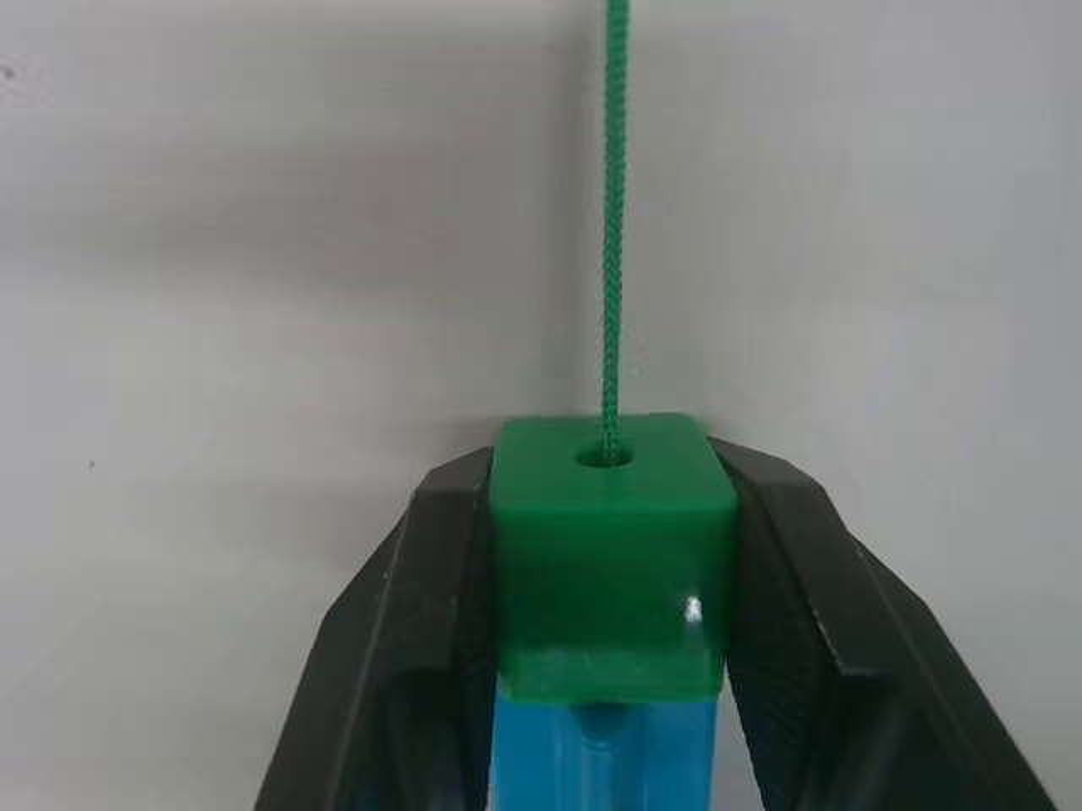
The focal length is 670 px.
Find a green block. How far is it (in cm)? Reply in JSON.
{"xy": [614, 556], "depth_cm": 7.4}
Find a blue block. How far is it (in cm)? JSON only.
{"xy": [614, 756], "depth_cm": 9.1}
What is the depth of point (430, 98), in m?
0.084
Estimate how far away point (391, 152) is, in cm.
8.7
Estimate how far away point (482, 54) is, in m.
0.082
